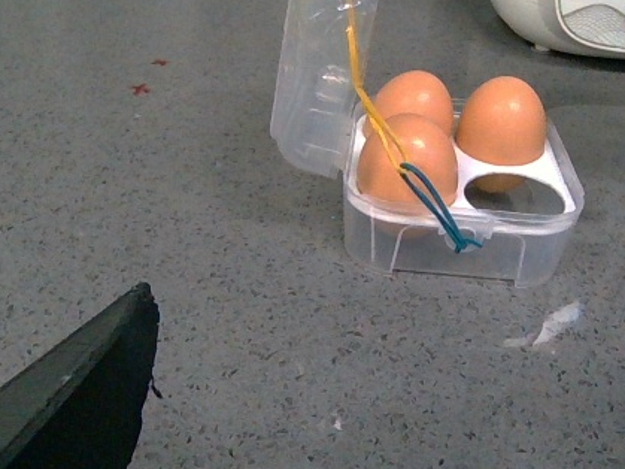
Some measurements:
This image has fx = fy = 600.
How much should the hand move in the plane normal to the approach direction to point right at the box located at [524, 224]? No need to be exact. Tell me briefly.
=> The gripper should go 6 centimeters right and 6 centimeters down.
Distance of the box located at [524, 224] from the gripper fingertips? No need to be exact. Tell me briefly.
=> The fingertips are 14 centimeters from the box located at [524, 224].
